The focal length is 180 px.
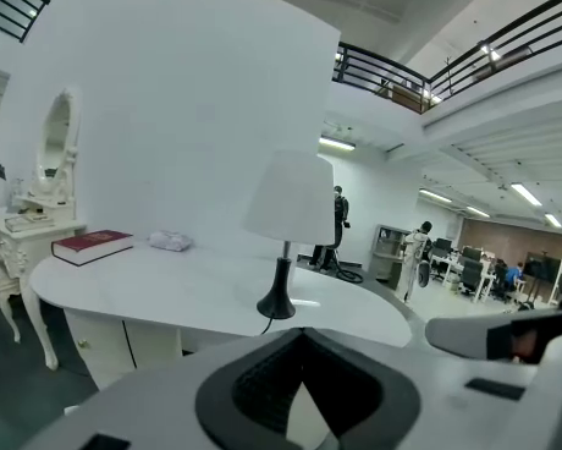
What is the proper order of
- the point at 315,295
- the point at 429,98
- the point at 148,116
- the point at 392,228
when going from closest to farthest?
the point at 315,295
the point at 148,116
the point at 429,98
the point at 392,228

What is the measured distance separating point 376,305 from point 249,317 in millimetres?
407

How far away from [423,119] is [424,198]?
7.625ft

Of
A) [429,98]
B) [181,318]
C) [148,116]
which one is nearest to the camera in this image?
[181,318]

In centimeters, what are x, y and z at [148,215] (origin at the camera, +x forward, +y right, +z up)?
(82.0, -65.6, 5.3)

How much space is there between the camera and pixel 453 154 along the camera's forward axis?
2071mm

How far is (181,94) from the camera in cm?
76.5

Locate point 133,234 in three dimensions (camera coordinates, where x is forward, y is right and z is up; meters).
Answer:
(0.823, -0.758, -0.036)

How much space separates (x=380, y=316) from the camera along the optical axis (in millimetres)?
448

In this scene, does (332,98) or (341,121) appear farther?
(341,121)

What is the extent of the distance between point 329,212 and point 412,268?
3.02 m

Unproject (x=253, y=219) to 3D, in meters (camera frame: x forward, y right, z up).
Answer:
(0.352, -0.053, 0.011)

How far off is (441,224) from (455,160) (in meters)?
2.11

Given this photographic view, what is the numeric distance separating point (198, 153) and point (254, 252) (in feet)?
1.74

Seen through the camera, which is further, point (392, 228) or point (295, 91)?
point (392, 228)

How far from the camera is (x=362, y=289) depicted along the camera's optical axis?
25.27 inches

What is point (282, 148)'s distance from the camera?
0.81 meters

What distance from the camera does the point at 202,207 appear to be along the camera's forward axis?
0.82 m

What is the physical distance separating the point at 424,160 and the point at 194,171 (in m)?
4.03

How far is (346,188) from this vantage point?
3308mm

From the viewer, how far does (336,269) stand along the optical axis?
3083mm

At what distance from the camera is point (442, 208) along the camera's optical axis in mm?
3630
